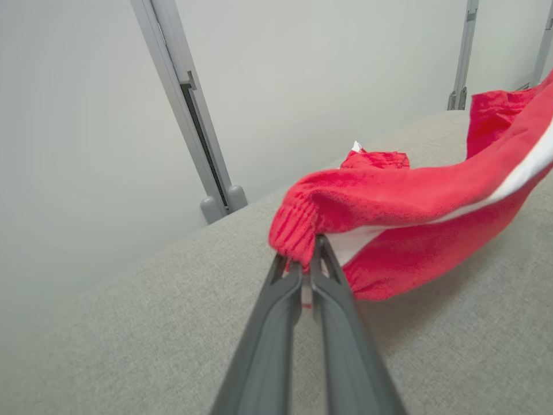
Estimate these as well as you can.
Tell me the distance from the viewpoint to the surface at (122, 185). Roughly is fine.
=> Maybe 59cm.
How far off is the surface at (291, 59) from whoever took this picture? Roughly is fine.
=> The depth is 66cm.
Depth check: which is nearer the camera, the surface at (88, 105) or the surface at (416, 29)?
=> The surface at (88, 105).
Next, the distance between the surface at (122, 185) and the surface at (416, 29). Roughly is fine.
=> Best guess: 91cm.
camera to the surface at (164, 68) distance pls
Roughly is fine.
=> The camera is 55cm from the surface at (164, 68).
Distance of the surface at (63, 238) from the lens? Roughly is fine.
=> Estimated at 57cm.
Estimate how far the surface at (117, 94) lies from the surface at (88, 105) in the physical scene. Roughly is fine.
=> Estimated: 5cm.
